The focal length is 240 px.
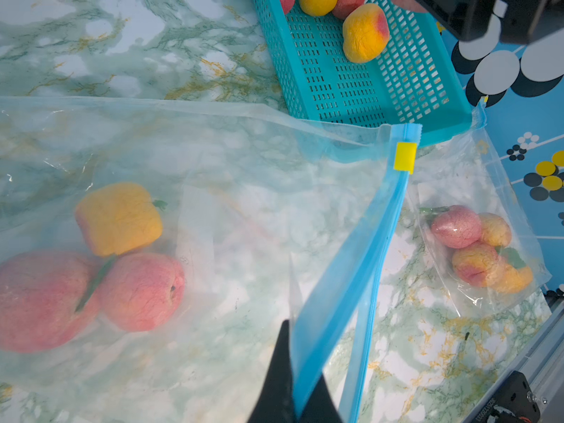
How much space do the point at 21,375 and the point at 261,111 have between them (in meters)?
0.352

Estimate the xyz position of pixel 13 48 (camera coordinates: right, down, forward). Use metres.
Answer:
(-0.291, -0.166, 0.258)

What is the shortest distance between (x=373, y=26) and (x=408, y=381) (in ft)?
1.606

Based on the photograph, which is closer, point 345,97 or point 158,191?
point 158,191

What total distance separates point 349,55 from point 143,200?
1.221ft

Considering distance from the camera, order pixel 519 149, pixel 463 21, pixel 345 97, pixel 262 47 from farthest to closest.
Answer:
pixel 519 149 > pixel 345 97 > pixel 262 47 > pixel 463 21

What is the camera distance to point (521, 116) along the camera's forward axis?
17.94 inches

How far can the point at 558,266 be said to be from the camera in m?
0.483

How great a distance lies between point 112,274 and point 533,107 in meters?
0.724

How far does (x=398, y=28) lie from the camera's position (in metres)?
0.373

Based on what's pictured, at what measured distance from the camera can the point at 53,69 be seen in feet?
0.873

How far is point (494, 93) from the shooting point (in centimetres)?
47.9

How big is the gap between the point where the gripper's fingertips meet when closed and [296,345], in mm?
18

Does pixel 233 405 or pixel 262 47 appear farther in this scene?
pixel 262 47

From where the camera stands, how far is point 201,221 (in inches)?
11.34

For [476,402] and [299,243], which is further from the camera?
[476,402]

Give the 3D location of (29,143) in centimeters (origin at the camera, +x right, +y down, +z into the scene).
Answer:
(-26.0, -6.6, 24.9)

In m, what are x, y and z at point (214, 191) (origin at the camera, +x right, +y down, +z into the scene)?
(-0.084, -0.025, 0.299)

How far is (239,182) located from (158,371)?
208mm

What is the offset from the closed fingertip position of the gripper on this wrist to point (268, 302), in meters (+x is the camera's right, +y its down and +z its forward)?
(-0.019, 0.059, 0.199)

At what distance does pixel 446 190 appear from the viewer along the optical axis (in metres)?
0.431

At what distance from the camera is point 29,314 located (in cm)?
18.9

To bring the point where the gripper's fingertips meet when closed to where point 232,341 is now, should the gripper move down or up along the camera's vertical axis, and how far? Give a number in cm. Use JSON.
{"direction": "down", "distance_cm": 9.2}

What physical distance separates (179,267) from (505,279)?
0.441 m

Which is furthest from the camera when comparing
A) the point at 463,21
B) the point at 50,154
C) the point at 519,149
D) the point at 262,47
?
the point at 519,149

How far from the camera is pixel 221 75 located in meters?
0.329

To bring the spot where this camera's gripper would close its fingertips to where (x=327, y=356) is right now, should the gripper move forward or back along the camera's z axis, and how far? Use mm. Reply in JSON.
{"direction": "back", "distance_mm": 22}
